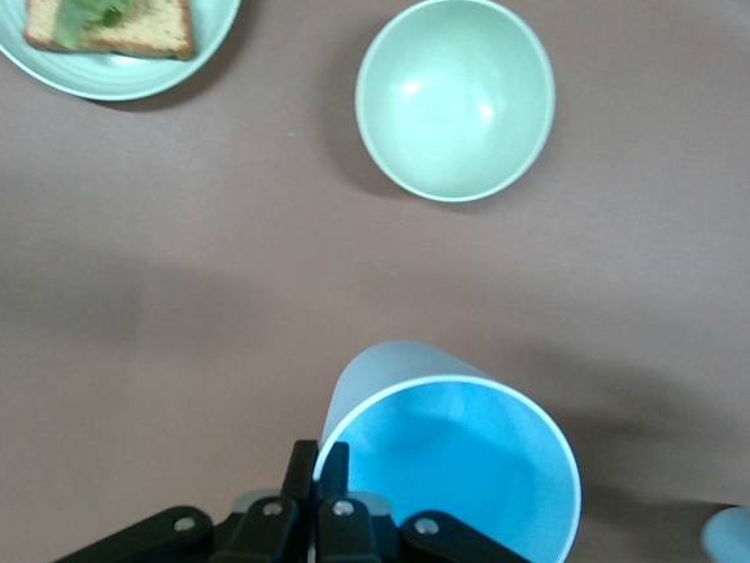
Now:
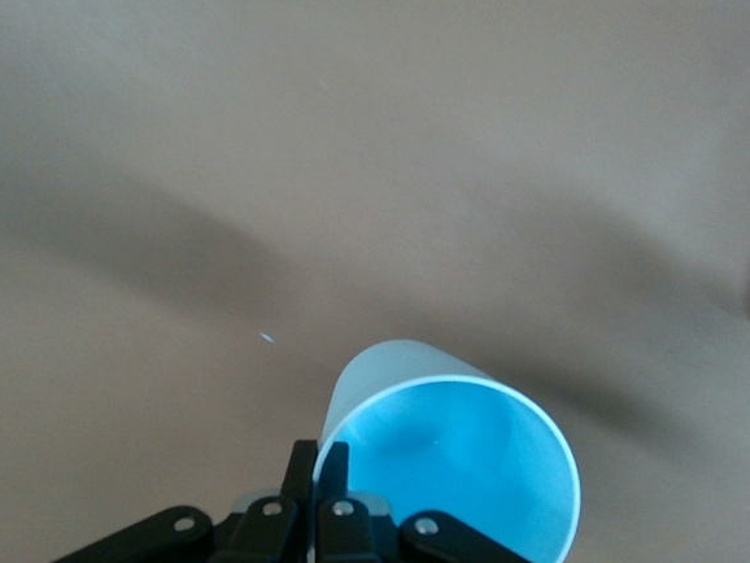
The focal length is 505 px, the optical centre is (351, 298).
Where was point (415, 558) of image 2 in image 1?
on the gripper
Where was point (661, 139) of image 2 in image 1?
out of view
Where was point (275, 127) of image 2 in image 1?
[532, 309]
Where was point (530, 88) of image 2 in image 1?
[737, 212]
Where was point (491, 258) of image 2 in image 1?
[736, 358]
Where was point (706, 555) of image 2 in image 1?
out of view
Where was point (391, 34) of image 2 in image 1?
[610, 208]
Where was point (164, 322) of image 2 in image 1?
hidden
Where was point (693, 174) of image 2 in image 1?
out of view
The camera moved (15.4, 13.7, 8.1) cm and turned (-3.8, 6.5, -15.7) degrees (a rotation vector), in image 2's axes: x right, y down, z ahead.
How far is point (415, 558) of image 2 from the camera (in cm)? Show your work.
In image 1: it moves with the camera, so can't triangulate
Estimated depth ≈ 10.6 cm
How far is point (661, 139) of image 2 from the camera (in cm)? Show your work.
In image 1: out of view, so can't triangulate
Estimated depth ≈ 38.5 cm
